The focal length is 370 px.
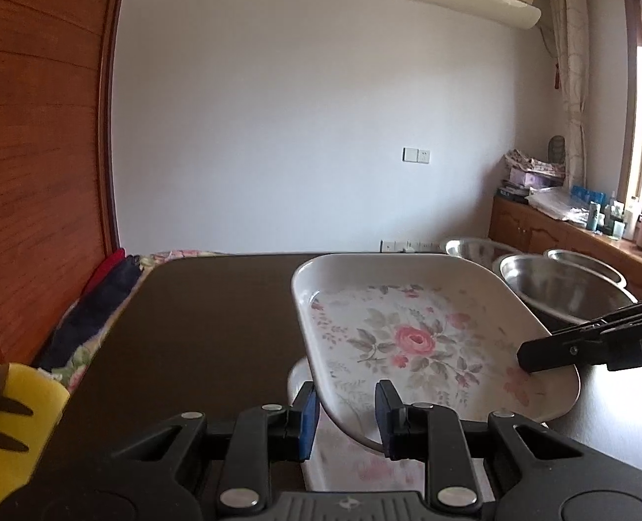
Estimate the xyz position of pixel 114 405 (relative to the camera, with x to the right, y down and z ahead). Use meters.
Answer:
(-0.152, 0.099, 0.222)

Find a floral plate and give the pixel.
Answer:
[367,471]

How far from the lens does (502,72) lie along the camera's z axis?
1.934 metres

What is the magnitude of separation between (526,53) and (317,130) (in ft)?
4.907

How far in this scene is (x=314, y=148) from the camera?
204.8 centimetres

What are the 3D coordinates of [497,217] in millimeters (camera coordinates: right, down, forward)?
(1120, -305, 2175)

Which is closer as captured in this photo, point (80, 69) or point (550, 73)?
point (80, 69)

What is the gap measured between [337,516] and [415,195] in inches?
88.69

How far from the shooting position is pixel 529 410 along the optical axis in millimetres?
157

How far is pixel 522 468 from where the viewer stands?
0.058 metres

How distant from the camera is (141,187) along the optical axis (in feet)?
6.583

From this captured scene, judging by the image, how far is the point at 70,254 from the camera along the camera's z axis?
0.889 meters

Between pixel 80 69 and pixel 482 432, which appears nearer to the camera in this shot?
pixel 482 432

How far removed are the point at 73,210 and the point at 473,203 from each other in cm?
215.8

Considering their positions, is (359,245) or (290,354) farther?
(359,245)

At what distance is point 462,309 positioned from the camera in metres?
0.224

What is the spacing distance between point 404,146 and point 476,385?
6.855ft

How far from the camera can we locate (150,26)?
167.5 cm
